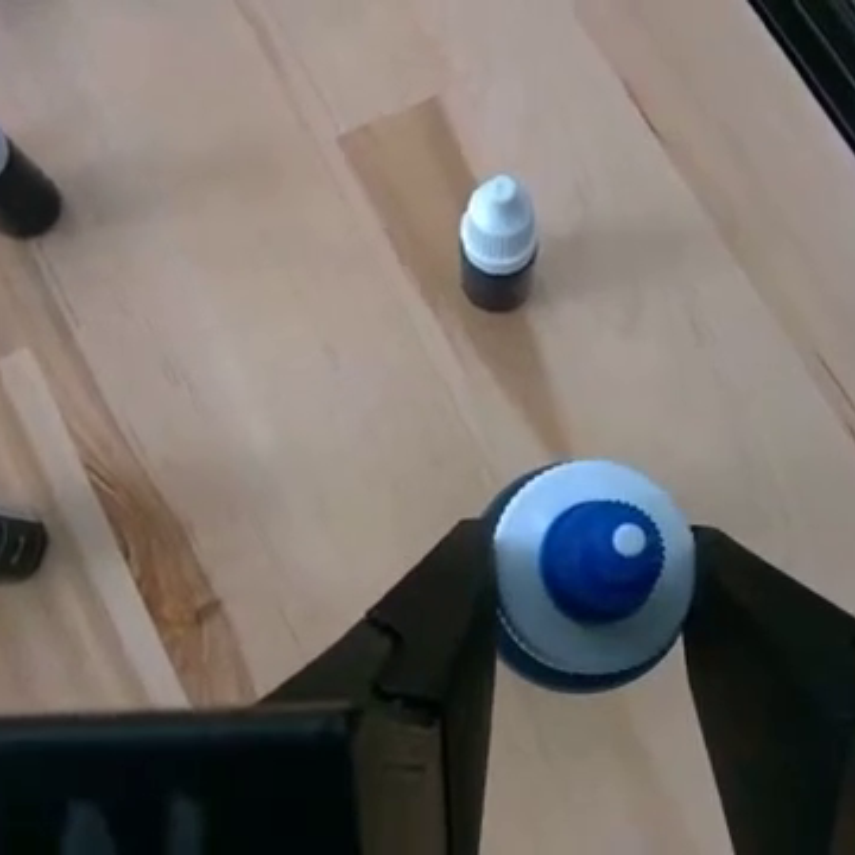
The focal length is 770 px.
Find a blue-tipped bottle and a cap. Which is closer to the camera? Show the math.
Blue-tipped bottle: at (590, 526), depth ≈ 8.6 cm
Cap: at (499, 241), depth ≈ 16.9 cm
Depths: 8.6 < 16.9
Answer: blue-tipped bottle
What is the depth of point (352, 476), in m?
0.191
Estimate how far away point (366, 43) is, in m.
0.221
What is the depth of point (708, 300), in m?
0.209
